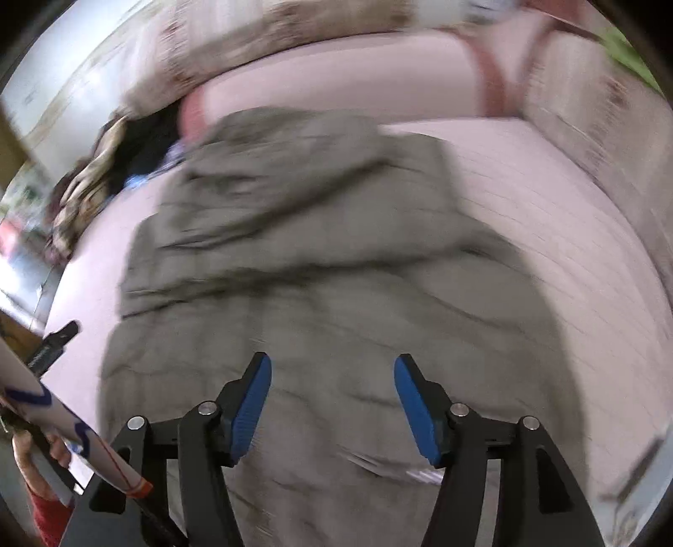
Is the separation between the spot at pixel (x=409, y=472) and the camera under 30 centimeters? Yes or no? yes
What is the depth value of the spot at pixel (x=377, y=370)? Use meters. 0.180 meters
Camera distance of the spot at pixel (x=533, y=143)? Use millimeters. 358 millimeters
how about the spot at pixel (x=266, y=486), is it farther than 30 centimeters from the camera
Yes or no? no
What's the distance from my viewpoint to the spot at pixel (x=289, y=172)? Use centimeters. 23.0 centimeters
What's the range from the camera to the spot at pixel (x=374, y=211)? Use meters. 0.230 meters
